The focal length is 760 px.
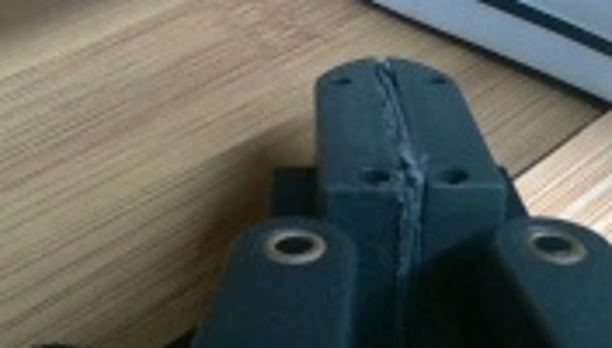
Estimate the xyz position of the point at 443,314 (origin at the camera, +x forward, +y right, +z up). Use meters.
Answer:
(0.081, 0.014, -0.015)

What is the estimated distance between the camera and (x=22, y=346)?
0.314 feet

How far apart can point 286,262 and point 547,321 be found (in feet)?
0.076

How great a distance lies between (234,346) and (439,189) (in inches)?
1.06

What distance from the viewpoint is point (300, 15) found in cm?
13.5

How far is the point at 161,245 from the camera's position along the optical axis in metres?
0.106

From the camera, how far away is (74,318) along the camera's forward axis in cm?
9.9

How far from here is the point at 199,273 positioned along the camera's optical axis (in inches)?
4.11

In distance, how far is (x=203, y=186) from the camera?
11.2 cm

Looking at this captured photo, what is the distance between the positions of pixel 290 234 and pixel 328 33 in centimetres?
6.8

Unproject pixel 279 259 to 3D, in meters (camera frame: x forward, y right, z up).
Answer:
(0.071, -0.002, -0.008)

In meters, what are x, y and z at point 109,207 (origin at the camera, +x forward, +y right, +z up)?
(0.108, -0.028, -0.005)

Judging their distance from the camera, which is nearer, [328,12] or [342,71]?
[342,71]

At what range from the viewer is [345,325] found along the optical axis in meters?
0.063

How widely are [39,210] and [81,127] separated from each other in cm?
1.5

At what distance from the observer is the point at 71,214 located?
0.351ft

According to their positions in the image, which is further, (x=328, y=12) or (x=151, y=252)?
(x=328, y=12)

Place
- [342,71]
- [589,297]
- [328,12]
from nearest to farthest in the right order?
1. [589,297]
2. [342,71]
3. [328,12]

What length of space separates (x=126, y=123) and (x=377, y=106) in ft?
0.148

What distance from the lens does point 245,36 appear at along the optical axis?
0.428 feet

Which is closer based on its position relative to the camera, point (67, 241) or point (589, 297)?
point (589, 297)

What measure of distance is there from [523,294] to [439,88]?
0.112 ft

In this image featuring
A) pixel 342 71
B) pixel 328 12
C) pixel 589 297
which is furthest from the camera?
pixel 328 12
